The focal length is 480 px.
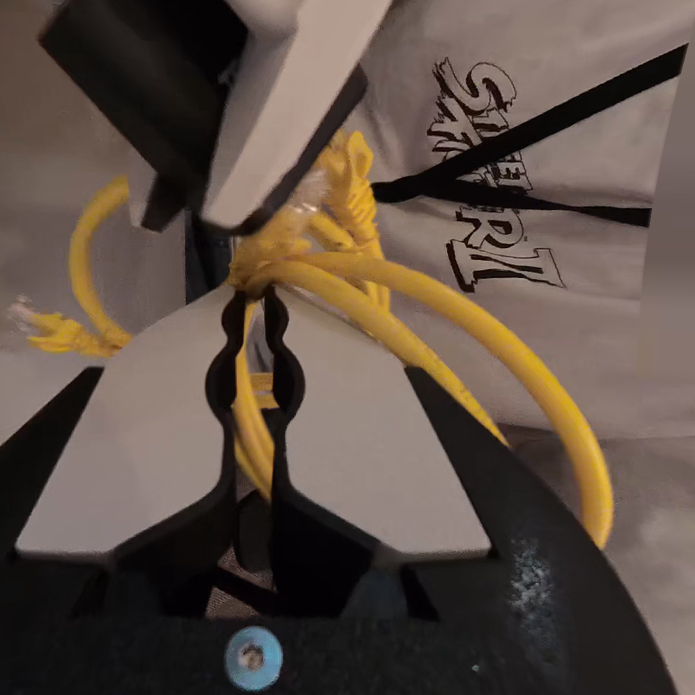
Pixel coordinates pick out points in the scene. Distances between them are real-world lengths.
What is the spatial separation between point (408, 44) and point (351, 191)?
315 millimetres

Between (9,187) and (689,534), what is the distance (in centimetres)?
44.2

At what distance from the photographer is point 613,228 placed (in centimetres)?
34.2

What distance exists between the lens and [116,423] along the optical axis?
0.077 metres

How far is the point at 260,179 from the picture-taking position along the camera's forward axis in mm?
81

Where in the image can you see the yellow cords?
(482, 322)

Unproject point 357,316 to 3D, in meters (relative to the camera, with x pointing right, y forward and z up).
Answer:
(0.001, 0.105, 0.007)

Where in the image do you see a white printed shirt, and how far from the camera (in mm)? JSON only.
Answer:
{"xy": [597, 326], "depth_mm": 359}

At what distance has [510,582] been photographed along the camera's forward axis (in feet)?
0.215

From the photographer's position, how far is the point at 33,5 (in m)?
0.241

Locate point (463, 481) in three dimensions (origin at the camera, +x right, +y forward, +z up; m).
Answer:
(0.016, 0.078, -0.020)

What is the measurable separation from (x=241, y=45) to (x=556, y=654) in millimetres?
106

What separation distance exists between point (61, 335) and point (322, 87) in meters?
0.152

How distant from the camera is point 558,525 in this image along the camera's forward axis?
0.074 meters

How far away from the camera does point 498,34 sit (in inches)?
13.24

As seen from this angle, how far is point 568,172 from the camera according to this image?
0.347m

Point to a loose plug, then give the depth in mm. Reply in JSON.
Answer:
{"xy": [54, 335], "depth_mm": 181}
